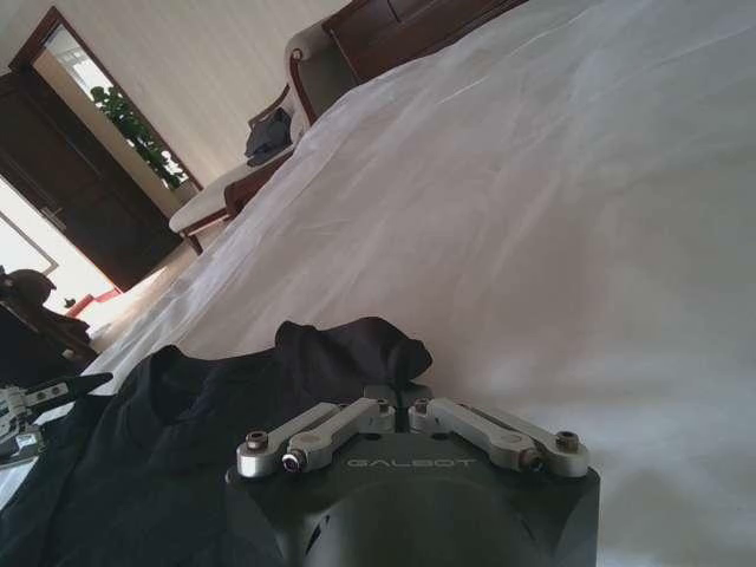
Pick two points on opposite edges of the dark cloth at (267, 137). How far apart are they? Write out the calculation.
Real size ≈ 34.2 cm
Edge pixels: (247, 147), (290, 126)
Size in the image = √((290 − 247)² + (147 − 126)²) = 48 px
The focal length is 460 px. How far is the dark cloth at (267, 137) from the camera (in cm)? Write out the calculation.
Distance = focal length × real size ÷ size in the image = 460 × 34.2 ÷ 48 = 327.8 cm
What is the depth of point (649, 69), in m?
0.36
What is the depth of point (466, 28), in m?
2.37
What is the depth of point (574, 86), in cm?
43.3
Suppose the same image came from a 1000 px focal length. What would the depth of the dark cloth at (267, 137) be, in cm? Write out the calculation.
Distance = focal length × real size ÷ size in the image = 1000 × 34.2 ÷ 48 = 712.5 cm
